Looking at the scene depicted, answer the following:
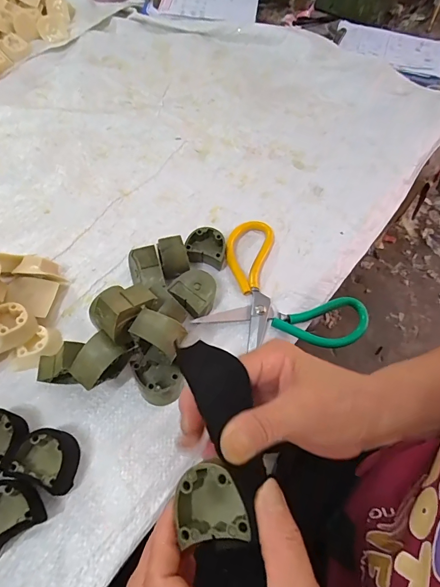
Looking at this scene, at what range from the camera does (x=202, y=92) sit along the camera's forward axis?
0.586 metres

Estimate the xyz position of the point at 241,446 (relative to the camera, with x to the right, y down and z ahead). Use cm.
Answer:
(1.2, 8.5, 21.1)

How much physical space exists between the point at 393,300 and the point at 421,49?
0.753 m

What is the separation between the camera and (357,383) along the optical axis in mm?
251

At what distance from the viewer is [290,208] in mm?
475

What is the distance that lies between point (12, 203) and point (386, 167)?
0.513 meters

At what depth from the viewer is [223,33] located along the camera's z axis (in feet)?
2.169

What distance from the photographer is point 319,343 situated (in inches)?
15.40

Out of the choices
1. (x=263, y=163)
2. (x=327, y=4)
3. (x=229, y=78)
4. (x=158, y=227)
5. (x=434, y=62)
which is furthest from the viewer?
(x=327, y=4)

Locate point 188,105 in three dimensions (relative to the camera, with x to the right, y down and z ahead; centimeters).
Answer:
(-5.1, -29.7, 56.9)

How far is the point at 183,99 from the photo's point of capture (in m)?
0.578

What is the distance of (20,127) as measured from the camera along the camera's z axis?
1.628 ft

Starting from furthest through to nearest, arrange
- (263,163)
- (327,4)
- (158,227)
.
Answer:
(327,4) > (263,163) > (158,227)

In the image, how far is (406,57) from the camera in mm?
669

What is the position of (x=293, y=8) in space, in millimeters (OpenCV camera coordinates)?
(148, -575, 731)

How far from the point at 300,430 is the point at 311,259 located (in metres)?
0.256

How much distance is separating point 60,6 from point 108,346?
0.693 m

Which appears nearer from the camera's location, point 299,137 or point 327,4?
point 299,137

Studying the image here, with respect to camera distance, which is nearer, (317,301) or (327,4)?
(317,301)

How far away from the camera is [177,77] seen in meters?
0.610

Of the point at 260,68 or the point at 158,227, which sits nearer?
the point at 158,227

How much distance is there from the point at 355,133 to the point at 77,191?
41.8 centimetres

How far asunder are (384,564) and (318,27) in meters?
0.837
